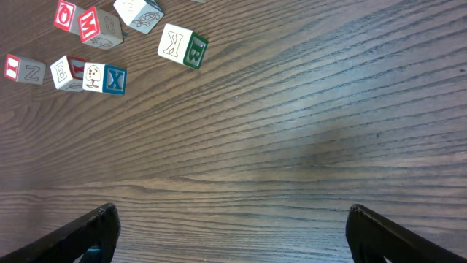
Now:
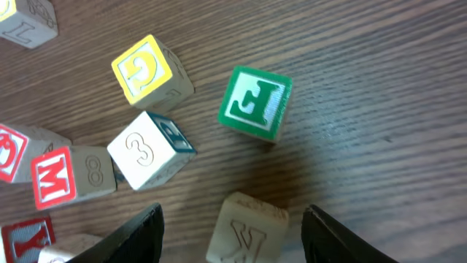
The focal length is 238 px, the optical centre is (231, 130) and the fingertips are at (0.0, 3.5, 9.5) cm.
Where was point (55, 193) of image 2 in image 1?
[90, 32]
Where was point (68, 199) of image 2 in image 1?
[96, 34]
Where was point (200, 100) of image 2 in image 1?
out of view
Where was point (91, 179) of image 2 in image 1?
[108, 28]
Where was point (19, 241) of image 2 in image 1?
[75, 65]
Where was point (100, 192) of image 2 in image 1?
[113, 38]
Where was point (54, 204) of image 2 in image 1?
[89, 40]
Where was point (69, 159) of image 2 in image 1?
[95, 13]
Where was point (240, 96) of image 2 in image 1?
out of view
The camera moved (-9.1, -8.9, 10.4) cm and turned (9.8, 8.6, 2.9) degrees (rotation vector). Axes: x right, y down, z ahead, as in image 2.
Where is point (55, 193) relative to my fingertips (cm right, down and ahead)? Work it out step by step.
In image 1: (90, 32)
Lens distortion: small
Corrected for the turn = (90, 32) rotated by (-9.8, -8.6, -2.9) degrees = (42, 78)
Parallax in y = 78 - 193 = -115 px
Pixels from centre = 78 - 130 = -52 px
Depth = (focal length * move down - pixels from centre * move ahead) / parallax = (238 * (-8.9) - (-52) * 10.4) / (-115) = (-2118.2 - (-540.8)) / (-115) = -1577.4 / (-115) = 13.7 cm
Right of the camera: about -10.3 cm
Down from the camera: about 3.7 cm
From the fingertips = (right, down, depth) - fingertips = (-10.3, 3.7, 13.7) - (0.0, 3.5, 9.5) = (-10.3, 0.2, 4.2) cm
If I closed now, would that point be between the fingertips? no
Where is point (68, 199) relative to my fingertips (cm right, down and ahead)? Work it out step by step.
In image 1: (96, 34)
Lens distortion: small
Corrected for the turn = (96, 34) rotated by (-9.8, -8.6, -2.9) degrees = (49, 79)
Parallax in y = 79 - 199 = -120 px
Pixels from centre = 79 - 130 = -51 px
Depth = (focal length * move down - pixels from centre * move ahead) / parallax = (238 * (-8.9) - (-51) * 10.4) / (-120) = (-2118.2 - (-530.4)) / (-120) = -1587.8 / (-120) = 13.2 cm
Right of the camera: about -9.2 cm
Down from the camera: about 3.9 cm
From the fingertips = (right, down, depth) - fingertips = (-9.2, 3.9, 13.2) - (0.0, 3.5, 9.5) = (-9.2, 0.4, 3.7) cm
If I closed now, would that point be between the fingertips? no
